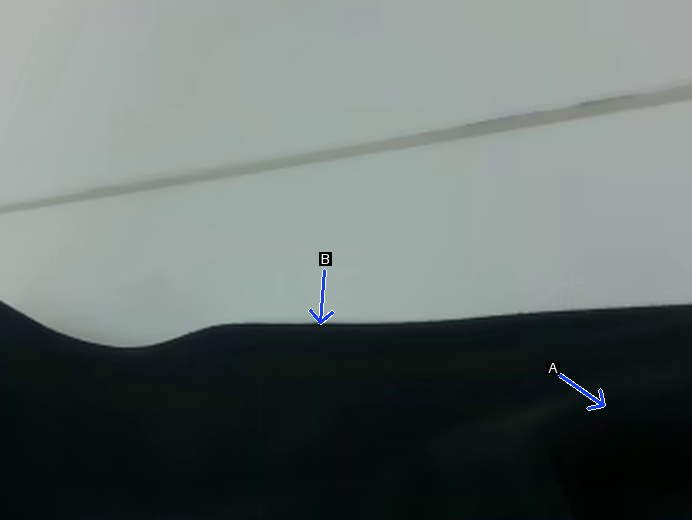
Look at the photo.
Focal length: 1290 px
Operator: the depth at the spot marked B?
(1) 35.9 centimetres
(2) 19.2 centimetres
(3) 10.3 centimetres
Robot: (1) 35.9 centimetres
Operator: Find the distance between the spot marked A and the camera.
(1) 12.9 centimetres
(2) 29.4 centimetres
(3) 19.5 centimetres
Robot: (2) 29.4 centimetres
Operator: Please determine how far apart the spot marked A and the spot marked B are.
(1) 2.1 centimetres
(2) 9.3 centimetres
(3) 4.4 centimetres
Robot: (2) 9.3 centimetres
